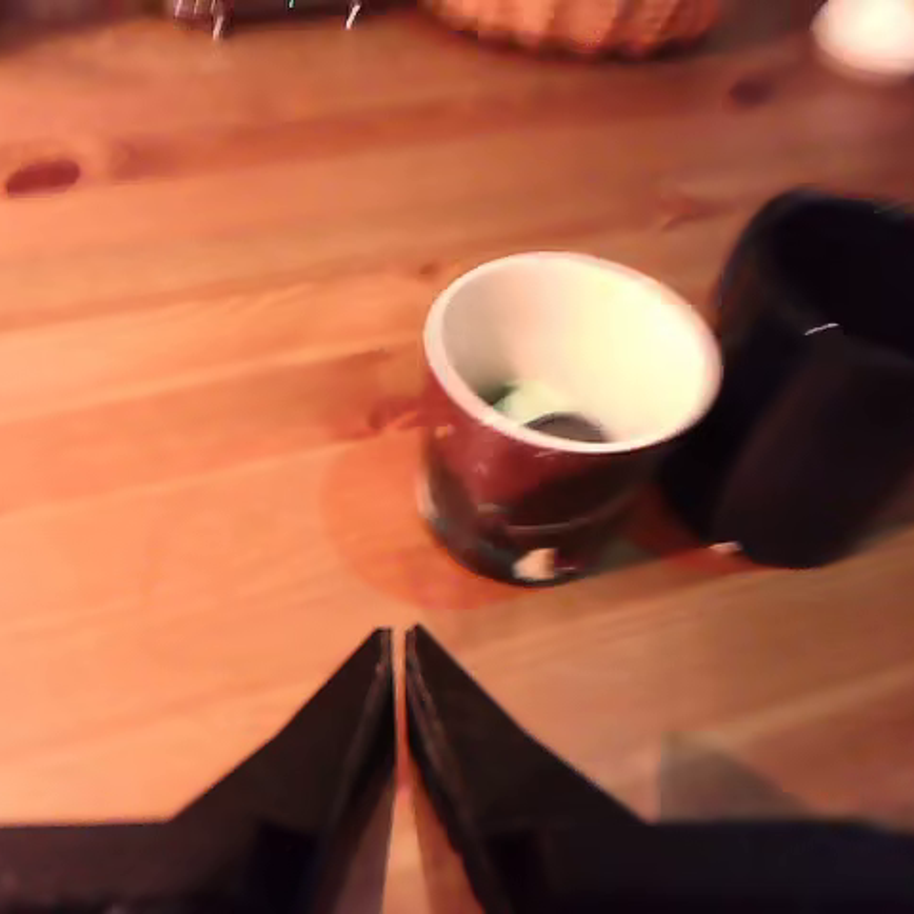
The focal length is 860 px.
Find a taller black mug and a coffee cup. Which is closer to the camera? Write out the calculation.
Taller black mug: at (836, 400), depth ≈ 24.8 cm
Coffee cup: at (572, 410), depth ≈ 30.2 cm
Comparison: 24.8 < 30.2
Closer: taller black mug
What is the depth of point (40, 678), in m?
0.260
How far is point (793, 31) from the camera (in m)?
0.579
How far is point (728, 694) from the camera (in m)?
0.272
